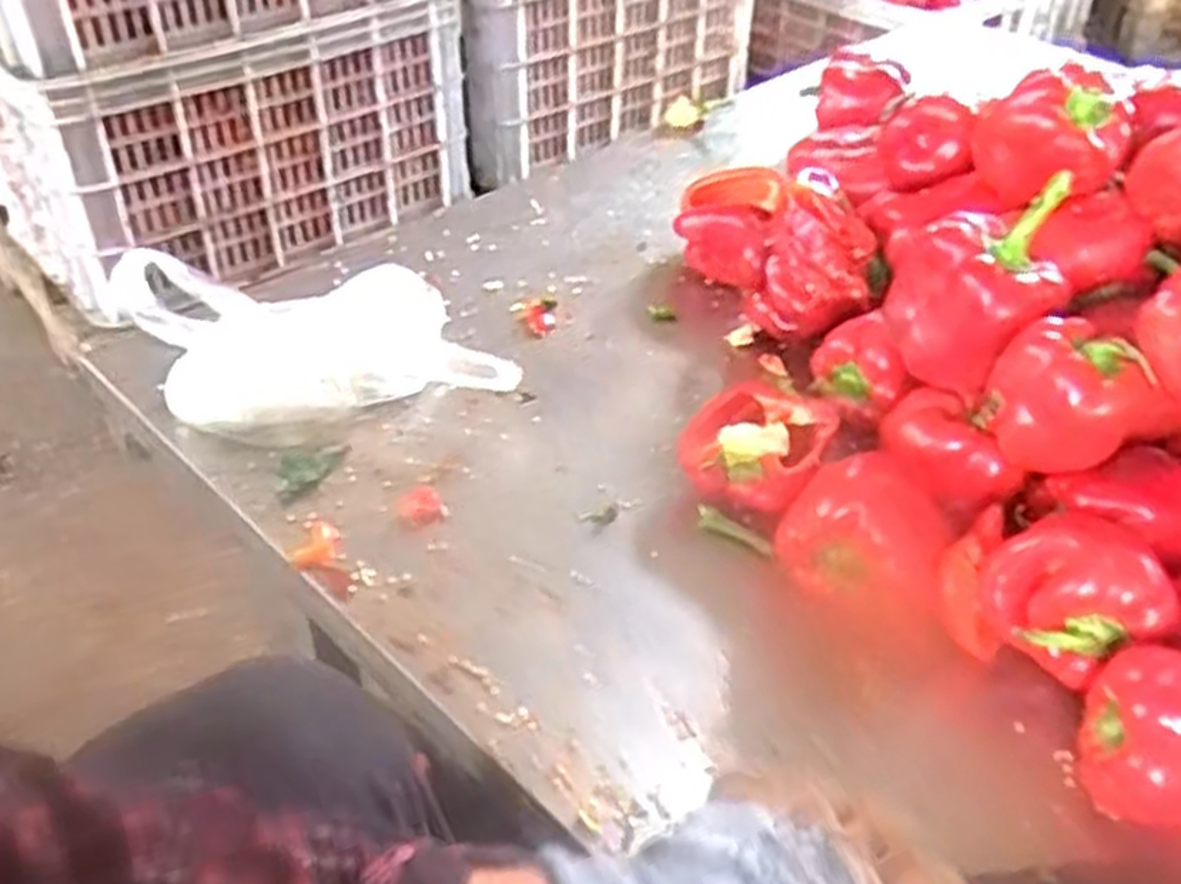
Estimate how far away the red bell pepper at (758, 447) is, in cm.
70.4
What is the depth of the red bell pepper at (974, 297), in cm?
66.0
